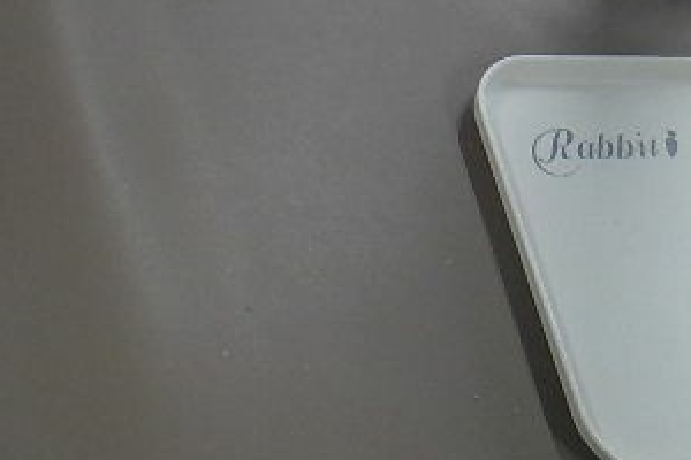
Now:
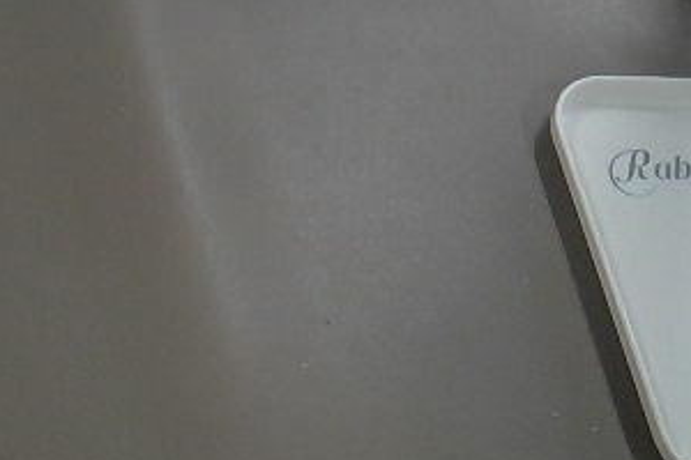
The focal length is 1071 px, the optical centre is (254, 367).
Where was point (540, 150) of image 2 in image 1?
[463, 131]
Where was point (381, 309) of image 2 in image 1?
[303, 295]
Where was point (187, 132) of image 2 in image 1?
[105, 117]
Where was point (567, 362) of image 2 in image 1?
[490, 344]
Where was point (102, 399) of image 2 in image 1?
[18, 392]
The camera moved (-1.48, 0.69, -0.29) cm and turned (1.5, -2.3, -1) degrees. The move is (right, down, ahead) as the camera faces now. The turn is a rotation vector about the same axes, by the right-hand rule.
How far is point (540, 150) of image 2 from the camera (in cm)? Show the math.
Match in image 1: (463, 131)
Lens distortion: small
Without the rotation = (463, 131) rotated by (-1.5, 2.3, 1) degrees = (511, 162)
Disparity in x = 511 - 540 = -29 px
Pixels from centre = 511 - 254 = 257 px
Depth = (focal length * move right - pixels from centre * move ahead) / disparity = (1071 * (-1.48) - 257 * (-0.29)) / (-29) = (-1585.08 - (-74.53)) / (-29) = -1510.55 / (-29) = 52.1 cm
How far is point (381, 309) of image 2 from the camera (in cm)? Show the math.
Match in image 1: (303, 295)
Lens distortion: small
Without the rotation = (303, 295) rotated by (-1.5, 2.3, 1) degrees = (347, 324)
Disparity in x = 347 - 381 = -34 px
Pixels from centre = 347 - 254 = 93 px
Depth = (focal length * move right - pixels from centre * move ahead) / disparity = (1071 * (-1.48) - 93 * (-0.29)) / (-34) = (-1585.08 - (-26.97)) / (-34) = -1558.11 / (-34) = 45.8 cm
